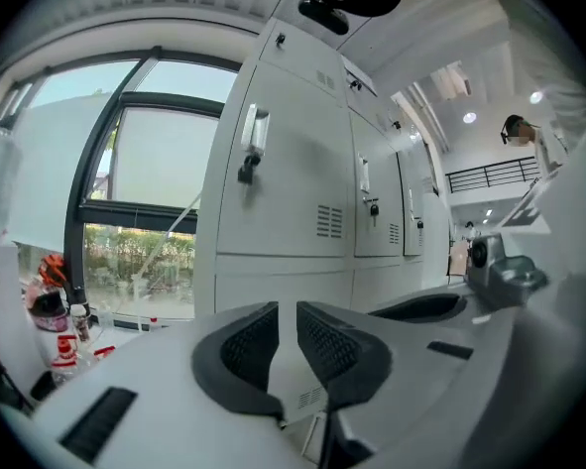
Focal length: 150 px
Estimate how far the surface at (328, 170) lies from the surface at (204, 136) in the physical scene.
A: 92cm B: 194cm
A
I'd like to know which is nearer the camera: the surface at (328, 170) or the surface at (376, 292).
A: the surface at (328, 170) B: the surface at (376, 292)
A
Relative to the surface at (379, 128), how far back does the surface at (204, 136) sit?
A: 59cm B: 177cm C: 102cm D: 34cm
D
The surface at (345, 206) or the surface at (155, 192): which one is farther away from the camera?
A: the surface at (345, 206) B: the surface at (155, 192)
B
